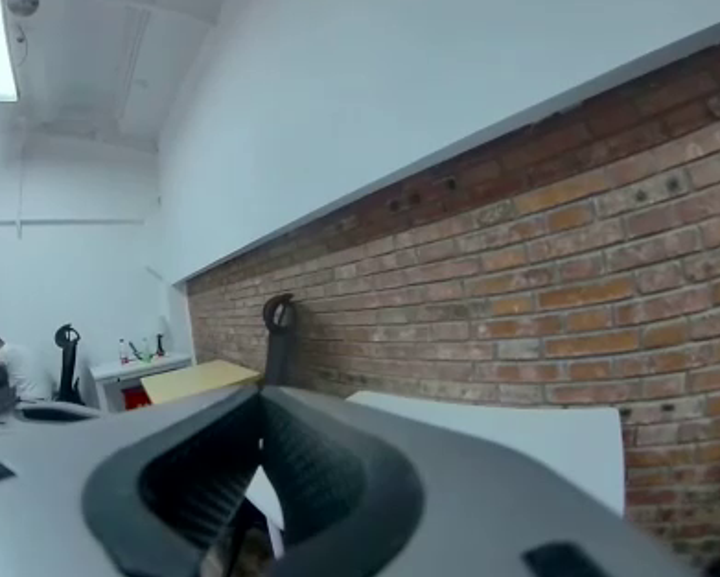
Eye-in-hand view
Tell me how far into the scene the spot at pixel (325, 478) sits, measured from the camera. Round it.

8 cm

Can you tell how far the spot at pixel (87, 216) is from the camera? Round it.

157 cm

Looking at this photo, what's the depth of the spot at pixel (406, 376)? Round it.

94 cm

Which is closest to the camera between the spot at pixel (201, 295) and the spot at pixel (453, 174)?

the spot at pixel (453, 174)

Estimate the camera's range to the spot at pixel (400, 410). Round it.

87 cm

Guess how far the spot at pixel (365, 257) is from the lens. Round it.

99 cm

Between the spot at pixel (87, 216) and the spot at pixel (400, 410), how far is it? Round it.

269 cm

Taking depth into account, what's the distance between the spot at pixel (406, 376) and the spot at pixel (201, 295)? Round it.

174 cm

